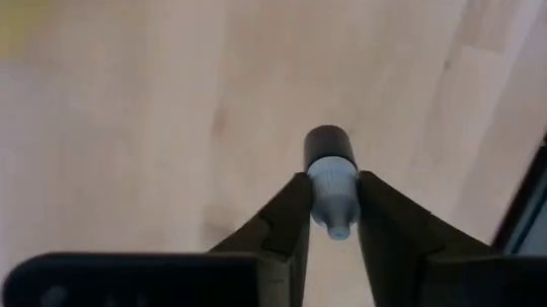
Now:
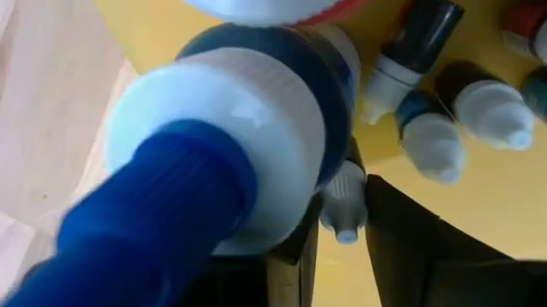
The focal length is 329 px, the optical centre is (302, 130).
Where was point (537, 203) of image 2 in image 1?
[134, 15]
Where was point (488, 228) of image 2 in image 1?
[122, 51]
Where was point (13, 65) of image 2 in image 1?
out of view
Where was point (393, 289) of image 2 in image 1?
on the gripper
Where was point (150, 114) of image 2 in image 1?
out of view
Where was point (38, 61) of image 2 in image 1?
out of view
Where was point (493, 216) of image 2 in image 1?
[117, 39]
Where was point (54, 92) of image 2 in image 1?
out of view
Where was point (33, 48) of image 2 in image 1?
out of view
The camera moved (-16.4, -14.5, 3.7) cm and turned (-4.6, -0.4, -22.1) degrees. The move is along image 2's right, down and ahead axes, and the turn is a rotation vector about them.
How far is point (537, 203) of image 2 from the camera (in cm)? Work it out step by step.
Same point in image 1: (134, 15)
Lens distortion: small
Corrected for the turn = (134, 15) rotated by (4.6, 0.4, 22.1) degrees = (193, -72)
Disparity in x = 193 - 537 = -344 px
Pixels from centre = 193 - 302 = -109 px
Depth = (focal length · move right - pixels from centre · move ahead) / disparity = (329 · (-16.4) - (-109) · 3.7) / (-344) = (-5395.6 - (-403.3)) / (-344) = -4992.3 / (-344) = 14.5 cm
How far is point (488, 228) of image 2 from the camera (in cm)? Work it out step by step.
Same point in image 1: (122, 51)
Lens distortion: small
Corrected for the turn = (122, 51) rotated by (4.6, 0.4, 22.1) degrees = (169, -41)
Disparity in x = 169 - 488 = -319 px
Pixels from centre = 169 - 302 = -133 px
Depth = (focal length · move right - pixels from centre · move ahead) / disparity = (329 · (-16.4) - (-133) · 3.7) / (-319) = (-5395.6 - (-492.1)) / (-319) = -4903.5 / (-319) = 15.4 cm
